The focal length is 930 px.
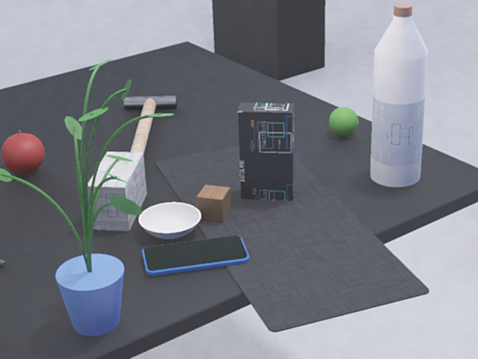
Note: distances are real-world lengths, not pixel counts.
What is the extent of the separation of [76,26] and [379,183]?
3508 millimetres

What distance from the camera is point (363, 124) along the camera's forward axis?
1.860 meters

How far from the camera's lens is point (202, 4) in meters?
5.153

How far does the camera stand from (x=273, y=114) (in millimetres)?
1509

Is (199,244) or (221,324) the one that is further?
(221,324)

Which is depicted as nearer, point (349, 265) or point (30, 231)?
point (349, 265)

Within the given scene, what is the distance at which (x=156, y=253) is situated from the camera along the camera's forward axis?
4.666 feet

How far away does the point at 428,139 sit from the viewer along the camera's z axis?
11.352 ft

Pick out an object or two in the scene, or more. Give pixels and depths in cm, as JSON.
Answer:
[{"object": "phone", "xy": [194, 255], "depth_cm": 141.5}, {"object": "box", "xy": [120, 188], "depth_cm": 147.3}]

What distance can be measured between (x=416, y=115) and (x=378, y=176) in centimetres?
13.2

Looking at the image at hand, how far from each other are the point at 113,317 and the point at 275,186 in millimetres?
428

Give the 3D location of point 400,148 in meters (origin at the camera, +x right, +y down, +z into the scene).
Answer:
(0.276, -0.053, 1.580)

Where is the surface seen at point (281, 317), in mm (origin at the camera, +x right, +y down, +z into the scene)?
(58, 190, 1277)

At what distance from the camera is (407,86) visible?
1.530 m

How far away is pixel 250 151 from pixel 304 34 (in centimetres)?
257.4

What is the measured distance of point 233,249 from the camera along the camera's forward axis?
142.6cm

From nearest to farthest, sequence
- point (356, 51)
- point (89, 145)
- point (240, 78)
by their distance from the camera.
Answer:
point (89, 145), point (240, 78), point (356, 51)

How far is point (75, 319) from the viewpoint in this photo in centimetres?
124.8
